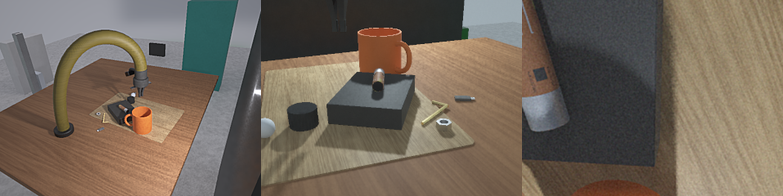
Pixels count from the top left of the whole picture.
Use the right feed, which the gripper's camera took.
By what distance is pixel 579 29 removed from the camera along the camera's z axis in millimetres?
160

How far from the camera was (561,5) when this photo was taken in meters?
0.158

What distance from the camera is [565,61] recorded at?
16.6 centimetres

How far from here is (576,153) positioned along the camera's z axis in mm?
183

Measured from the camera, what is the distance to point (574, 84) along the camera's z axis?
0.170m

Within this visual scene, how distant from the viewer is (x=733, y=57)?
0.188m

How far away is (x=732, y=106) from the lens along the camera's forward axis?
0.648 feet

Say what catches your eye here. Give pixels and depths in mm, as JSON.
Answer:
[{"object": "box", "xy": [583, 42], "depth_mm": 162}, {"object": "battery", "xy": [524, 50], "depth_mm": 148}]

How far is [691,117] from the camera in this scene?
0.203 metres
